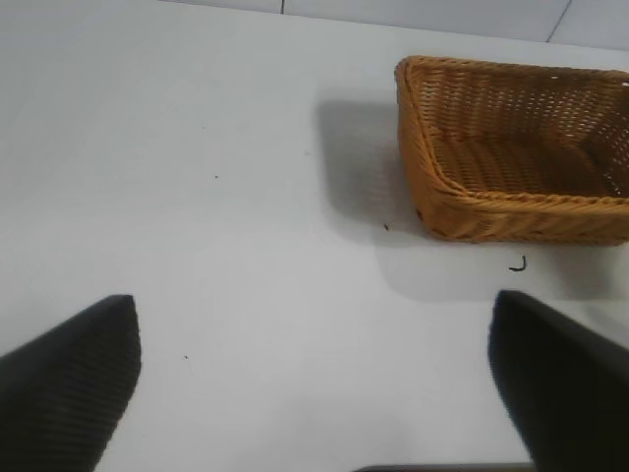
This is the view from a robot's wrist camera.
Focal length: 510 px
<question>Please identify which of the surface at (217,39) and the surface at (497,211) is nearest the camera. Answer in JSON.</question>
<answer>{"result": "surface at (497,211)"}</answer>
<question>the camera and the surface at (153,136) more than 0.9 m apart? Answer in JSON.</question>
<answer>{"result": false}</answer>
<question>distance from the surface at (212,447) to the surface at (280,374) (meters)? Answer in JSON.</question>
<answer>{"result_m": 0.066}</answer>
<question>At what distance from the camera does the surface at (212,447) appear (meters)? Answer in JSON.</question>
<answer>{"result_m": 0.333}</answer>
